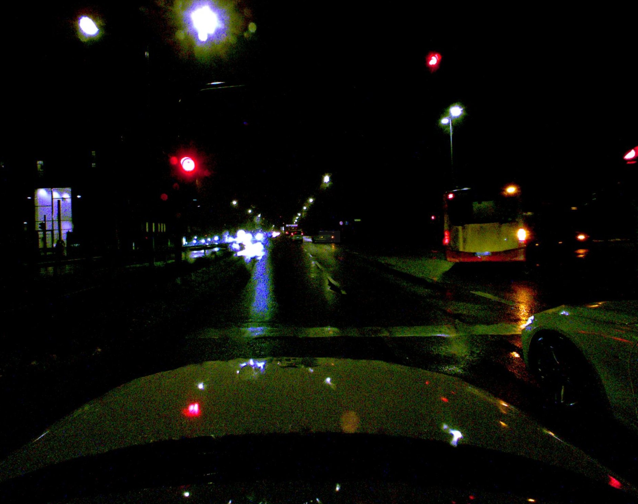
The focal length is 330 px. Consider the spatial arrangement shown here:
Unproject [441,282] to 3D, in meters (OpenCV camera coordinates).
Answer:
(3.49, 0.86, 10.07)

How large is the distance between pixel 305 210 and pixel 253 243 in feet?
96.4

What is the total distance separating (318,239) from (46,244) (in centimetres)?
3052

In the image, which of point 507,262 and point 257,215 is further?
point 257,215

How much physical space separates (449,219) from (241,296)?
333 inches

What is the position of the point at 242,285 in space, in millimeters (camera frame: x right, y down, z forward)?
(-2322, 995, 9830)

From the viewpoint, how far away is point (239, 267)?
1321 centimetres

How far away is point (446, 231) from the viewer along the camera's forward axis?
1274 centimetres

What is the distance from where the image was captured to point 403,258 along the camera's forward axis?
17793mm

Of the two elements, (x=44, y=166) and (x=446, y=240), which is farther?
(x=44, y=166)

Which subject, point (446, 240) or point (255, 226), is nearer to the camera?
point (446, 240)

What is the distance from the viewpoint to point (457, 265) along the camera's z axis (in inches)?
583

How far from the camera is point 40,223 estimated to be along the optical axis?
81.1ft

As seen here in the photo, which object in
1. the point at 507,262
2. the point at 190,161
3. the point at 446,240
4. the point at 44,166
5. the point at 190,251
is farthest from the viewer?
the point at 44,166

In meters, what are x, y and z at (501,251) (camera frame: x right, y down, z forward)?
(6.20, -0.04, 12.09)

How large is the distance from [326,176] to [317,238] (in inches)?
476

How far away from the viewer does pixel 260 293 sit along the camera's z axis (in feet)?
27.7

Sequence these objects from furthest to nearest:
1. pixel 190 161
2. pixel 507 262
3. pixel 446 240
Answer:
pixel 446 240, pixel 507 262, pixel 190 161

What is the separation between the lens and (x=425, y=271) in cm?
1286

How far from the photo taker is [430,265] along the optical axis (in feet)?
47.9

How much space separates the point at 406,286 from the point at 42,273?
11234mm

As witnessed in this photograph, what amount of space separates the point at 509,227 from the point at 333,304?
26.0 ft

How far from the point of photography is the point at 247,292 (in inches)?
340
